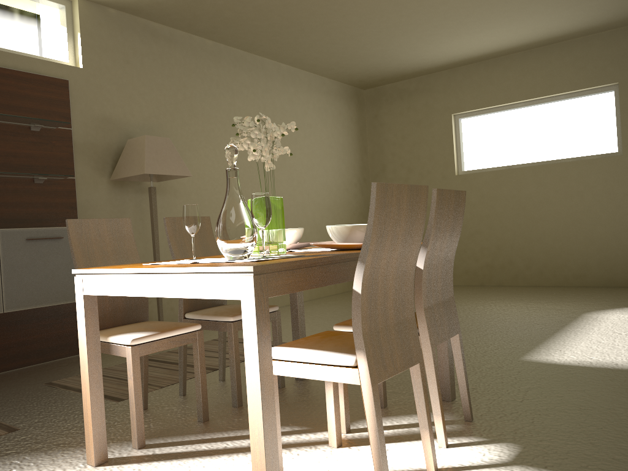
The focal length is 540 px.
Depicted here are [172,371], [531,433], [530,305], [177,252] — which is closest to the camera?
[531,433]

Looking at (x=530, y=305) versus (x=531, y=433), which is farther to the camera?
(x=530, y=305)

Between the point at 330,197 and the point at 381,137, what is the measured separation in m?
1.43

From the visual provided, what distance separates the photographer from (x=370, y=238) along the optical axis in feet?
5.44

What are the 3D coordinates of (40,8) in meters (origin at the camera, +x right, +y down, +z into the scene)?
(-2.41, -2.00, 4.79)

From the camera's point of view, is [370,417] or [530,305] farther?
[530,305]

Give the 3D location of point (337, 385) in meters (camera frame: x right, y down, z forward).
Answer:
(0.10, 0.61, 2.22)

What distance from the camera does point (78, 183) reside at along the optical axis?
4.55 m

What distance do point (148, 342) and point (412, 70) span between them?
608cm

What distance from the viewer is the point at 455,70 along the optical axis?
7441 mm

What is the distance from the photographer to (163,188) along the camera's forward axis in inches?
206

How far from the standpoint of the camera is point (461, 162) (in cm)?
754

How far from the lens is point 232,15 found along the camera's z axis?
5.20 meters

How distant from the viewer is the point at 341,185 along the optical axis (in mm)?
7699

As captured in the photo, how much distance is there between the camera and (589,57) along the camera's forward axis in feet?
21.2

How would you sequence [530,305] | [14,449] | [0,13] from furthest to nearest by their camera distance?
[530,305], [0,13], [14,449]

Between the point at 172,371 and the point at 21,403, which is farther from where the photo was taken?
the point at 172,371

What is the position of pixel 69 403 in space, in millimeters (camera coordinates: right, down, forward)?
(-1378, 949, 3067)

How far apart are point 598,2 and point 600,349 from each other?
378cm

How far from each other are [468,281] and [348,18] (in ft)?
12.7

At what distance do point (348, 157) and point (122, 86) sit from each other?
3704mm

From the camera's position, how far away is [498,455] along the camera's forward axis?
2033 millimetres

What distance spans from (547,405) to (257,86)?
4933 millimetres
